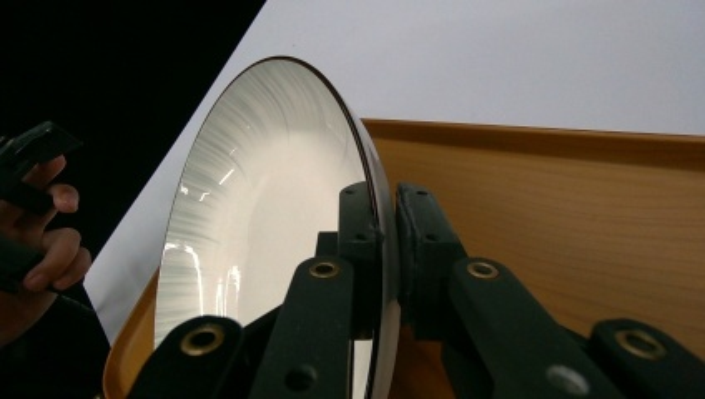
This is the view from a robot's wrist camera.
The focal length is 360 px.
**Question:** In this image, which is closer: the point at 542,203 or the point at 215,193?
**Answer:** the point at 542,203

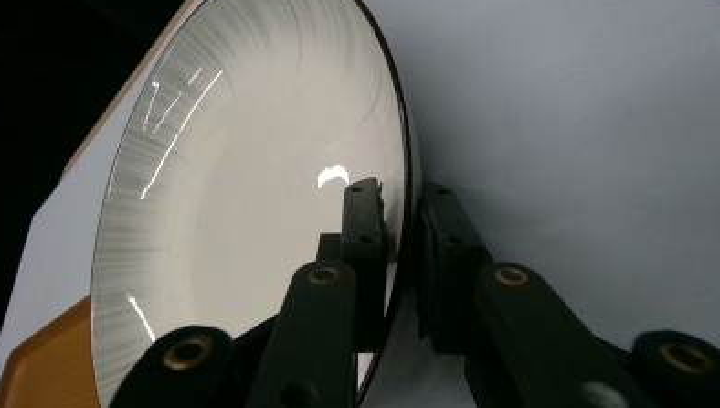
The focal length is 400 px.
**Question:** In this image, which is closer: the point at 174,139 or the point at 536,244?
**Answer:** the point at 536,244

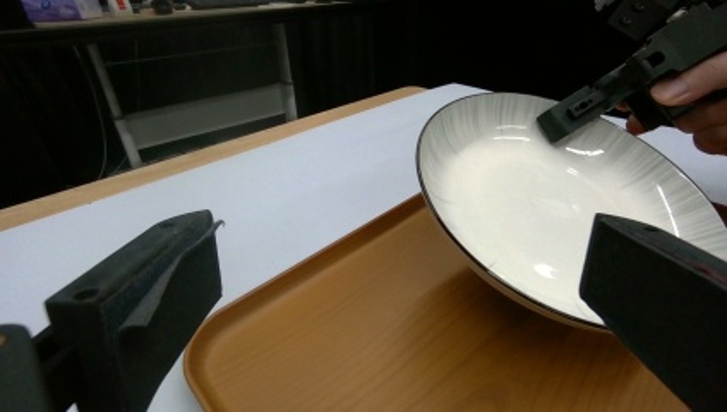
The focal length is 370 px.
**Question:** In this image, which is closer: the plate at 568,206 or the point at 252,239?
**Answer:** the plate at 568,206

